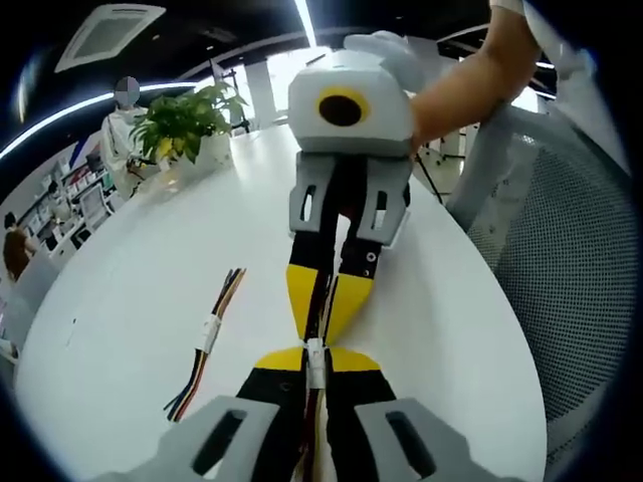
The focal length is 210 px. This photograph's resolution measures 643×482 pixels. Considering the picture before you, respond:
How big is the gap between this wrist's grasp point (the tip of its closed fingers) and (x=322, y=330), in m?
0.009

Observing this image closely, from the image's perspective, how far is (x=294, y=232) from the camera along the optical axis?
13.8 cm

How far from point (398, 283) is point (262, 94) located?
555.1 cm

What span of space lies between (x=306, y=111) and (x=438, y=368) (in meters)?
0.175

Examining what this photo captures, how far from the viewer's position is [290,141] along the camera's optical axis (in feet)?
2.507

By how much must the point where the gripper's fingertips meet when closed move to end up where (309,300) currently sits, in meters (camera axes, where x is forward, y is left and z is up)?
(0.002, 0.003, 0.020)

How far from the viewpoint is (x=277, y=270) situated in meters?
0.200

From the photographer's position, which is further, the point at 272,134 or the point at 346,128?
the point at 272,134

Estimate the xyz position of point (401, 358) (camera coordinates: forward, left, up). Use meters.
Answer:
(0.118, -0.053, -0.071)

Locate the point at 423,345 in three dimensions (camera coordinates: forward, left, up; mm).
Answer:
(121, -70, -65)

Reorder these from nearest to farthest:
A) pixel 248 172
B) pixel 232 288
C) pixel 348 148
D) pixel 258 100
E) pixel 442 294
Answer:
pixel 348 148 → pixel 442 294 → pixel 232 288 → pixel 248 172 → pixel 258 100

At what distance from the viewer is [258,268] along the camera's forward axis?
0.206 meters

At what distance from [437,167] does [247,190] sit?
10.011ft

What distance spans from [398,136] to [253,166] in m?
0.512

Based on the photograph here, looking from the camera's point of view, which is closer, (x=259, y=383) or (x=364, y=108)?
(x=259, y=383)

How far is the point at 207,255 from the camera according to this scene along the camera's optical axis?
237 millimetres

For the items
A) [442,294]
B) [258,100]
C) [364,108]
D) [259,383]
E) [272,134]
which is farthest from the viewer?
[258,100]

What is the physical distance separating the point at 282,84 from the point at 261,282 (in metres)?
5.401

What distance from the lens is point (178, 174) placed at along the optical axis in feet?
1.691

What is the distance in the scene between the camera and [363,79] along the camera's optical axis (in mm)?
79

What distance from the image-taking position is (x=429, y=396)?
0.306 ft

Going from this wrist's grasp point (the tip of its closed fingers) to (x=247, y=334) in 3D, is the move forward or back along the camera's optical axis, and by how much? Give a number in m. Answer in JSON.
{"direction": "forward", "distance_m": 0.024}

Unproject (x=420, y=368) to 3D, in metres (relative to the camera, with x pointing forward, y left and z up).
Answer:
(0.109, -0.064, -0.076)

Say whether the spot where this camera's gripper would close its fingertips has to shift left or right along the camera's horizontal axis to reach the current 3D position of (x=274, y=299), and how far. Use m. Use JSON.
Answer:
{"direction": "left", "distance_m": 0.035}

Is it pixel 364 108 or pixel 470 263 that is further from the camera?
pixel 470 263

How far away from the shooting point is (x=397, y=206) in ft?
0.406

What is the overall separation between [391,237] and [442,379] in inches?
3.87
